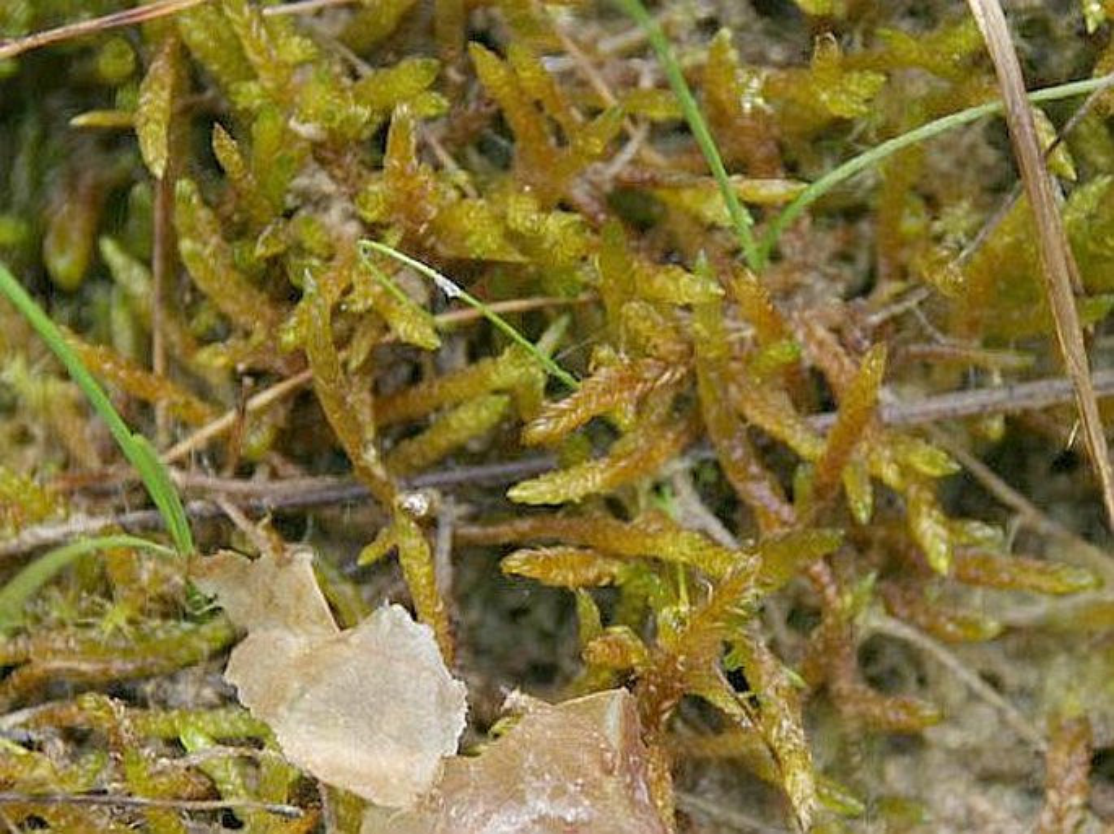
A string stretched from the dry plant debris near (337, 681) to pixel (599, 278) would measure 2.6 cm.
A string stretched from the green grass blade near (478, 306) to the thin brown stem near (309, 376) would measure 1.2 cm.
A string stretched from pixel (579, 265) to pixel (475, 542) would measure 1.6 cm.
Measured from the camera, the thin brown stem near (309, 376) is 12.3 cm away.
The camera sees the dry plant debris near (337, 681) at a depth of 11.2 cm.
